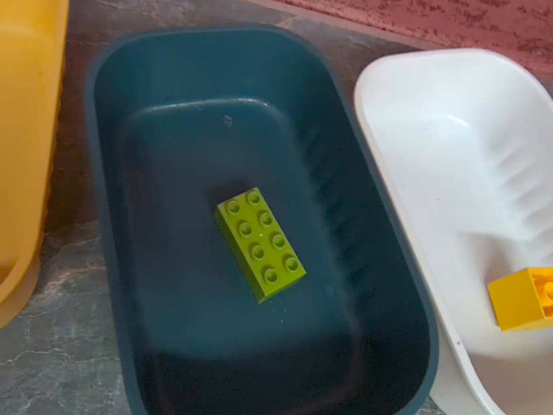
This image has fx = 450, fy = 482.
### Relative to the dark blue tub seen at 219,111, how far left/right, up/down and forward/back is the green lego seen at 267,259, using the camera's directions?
Right: 0.03 m / down: 0.10 m / back: 0.06 m.

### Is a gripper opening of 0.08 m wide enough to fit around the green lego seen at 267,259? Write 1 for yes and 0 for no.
1

